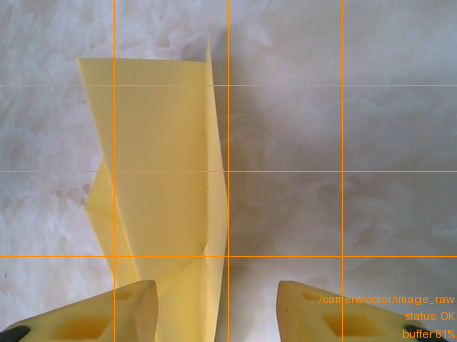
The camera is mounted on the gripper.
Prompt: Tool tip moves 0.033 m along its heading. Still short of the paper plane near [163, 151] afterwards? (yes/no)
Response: Yes

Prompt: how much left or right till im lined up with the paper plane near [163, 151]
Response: Left: 0.024 m

